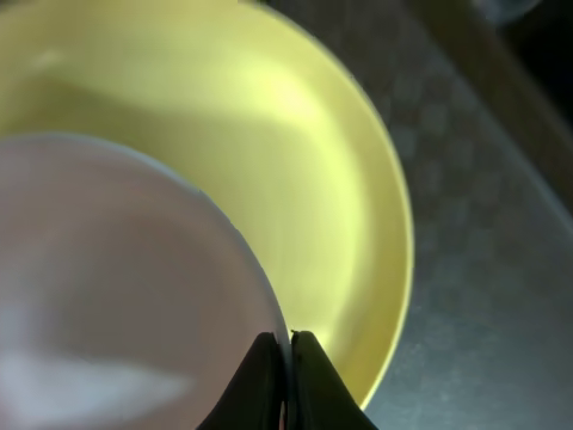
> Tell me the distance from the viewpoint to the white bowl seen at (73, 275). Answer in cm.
about 12.7cm
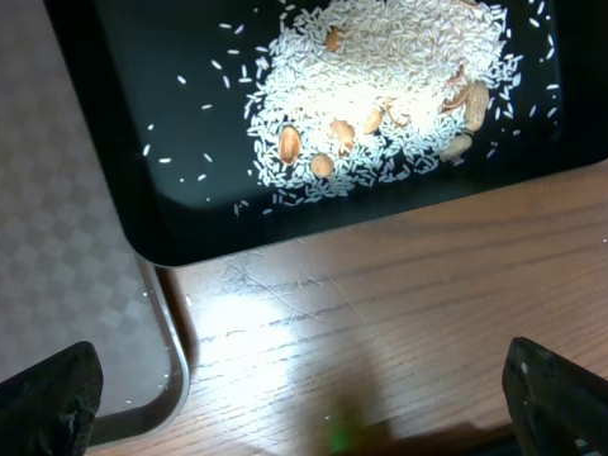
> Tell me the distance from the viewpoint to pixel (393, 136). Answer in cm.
about 24.4cm
